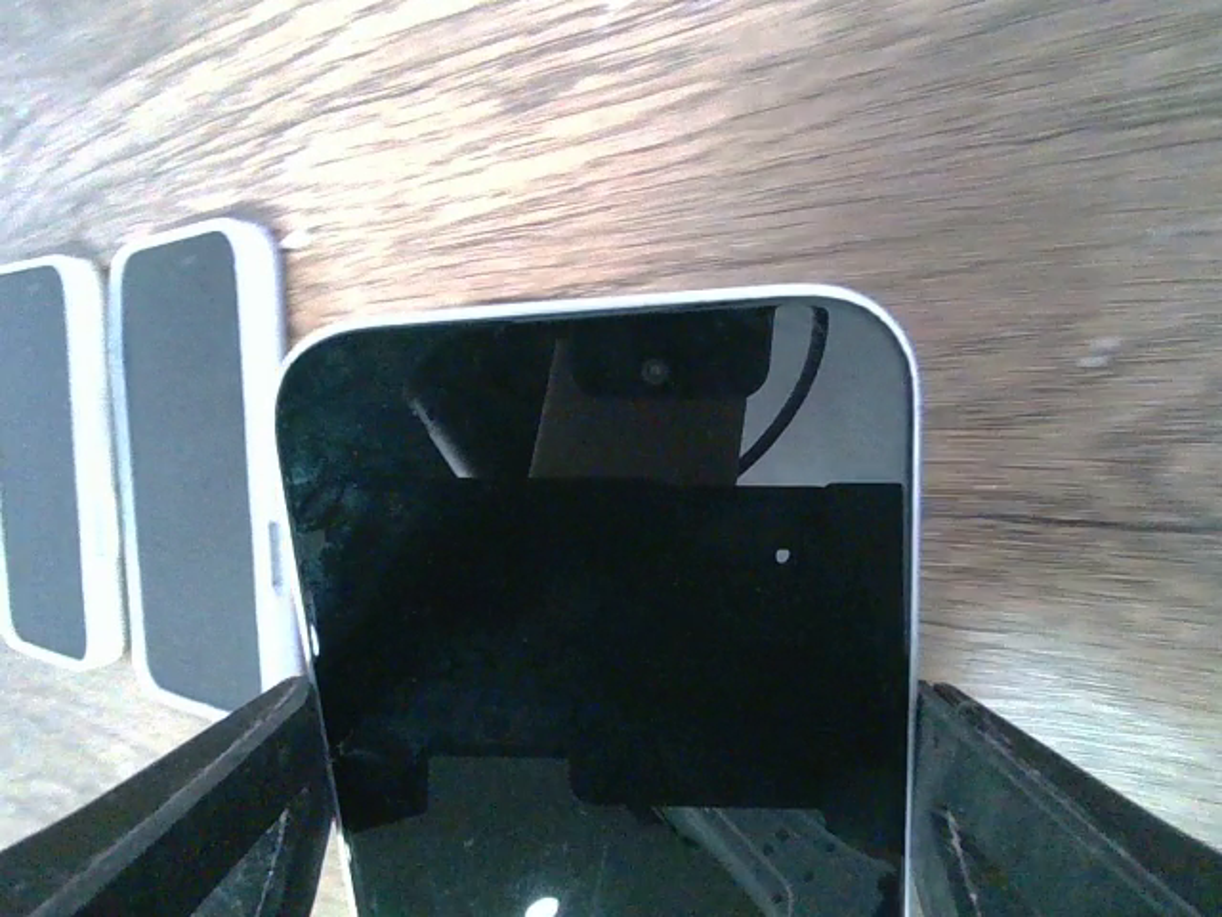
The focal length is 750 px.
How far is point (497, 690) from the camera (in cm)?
8.5
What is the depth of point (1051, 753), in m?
0.07
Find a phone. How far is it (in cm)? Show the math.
Pixel: (62, 583)
Edge pixels: (63, 256), (63, 665)
Span in pixels = 665 - 256 = 409 px
Actual span ≈ 15.2 cm
Distance = focal length · actual span / span in pixels = 750 · 15.2 / 409 = 27.9 cm
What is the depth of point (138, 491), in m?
0.25
